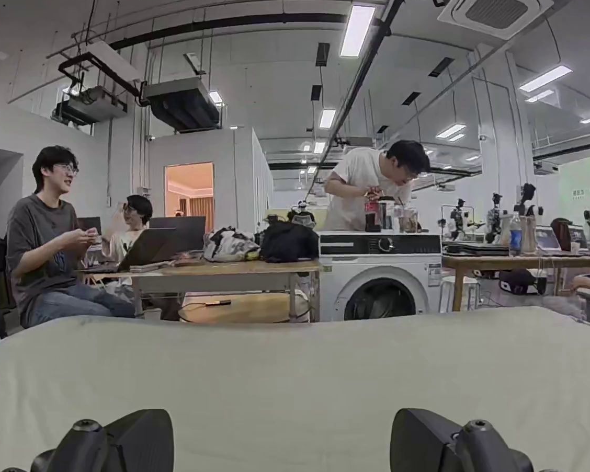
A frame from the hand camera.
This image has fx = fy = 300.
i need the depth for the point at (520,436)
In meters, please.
0.283 m
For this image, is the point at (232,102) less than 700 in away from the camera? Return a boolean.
true
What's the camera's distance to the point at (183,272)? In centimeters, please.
103.4 cm
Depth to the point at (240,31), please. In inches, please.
209.5 in
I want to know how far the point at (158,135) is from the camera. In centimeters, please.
613.9 cm
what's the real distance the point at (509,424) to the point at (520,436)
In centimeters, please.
3.4 cm
